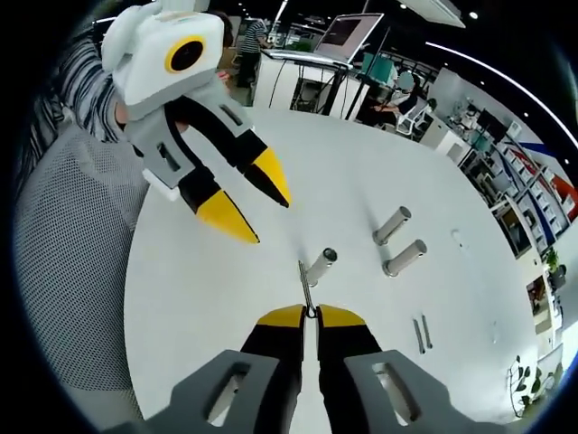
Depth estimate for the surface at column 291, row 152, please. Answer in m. 0.344 meters.
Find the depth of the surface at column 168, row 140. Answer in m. 0.098 meters.
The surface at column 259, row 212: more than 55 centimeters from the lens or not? No.
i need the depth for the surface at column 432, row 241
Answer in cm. 29.4 centimeters.
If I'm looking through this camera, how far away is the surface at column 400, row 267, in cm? 21.2 centimeters.
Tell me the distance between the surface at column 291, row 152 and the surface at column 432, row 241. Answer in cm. 31.6 centimeters.
